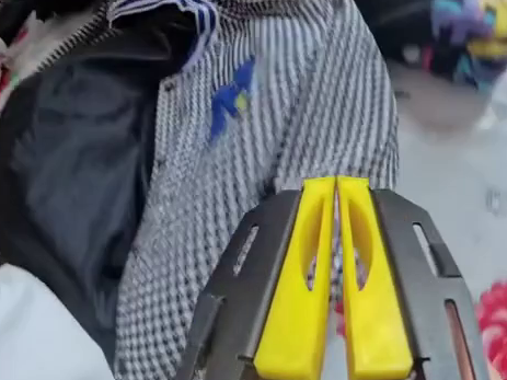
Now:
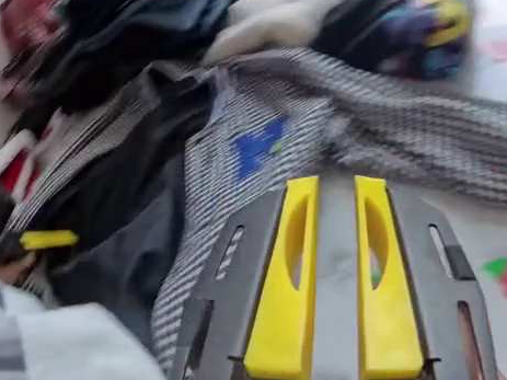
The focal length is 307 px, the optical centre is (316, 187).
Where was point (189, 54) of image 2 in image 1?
out of view
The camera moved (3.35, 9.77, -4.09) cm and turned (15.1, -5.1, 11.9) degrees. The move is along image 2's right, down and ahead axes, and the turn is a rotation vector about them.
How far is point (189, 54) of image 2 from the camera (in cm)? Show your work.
In image 1: out of view, so can't triangulate
Depth by eye ≈ 71.6 cm
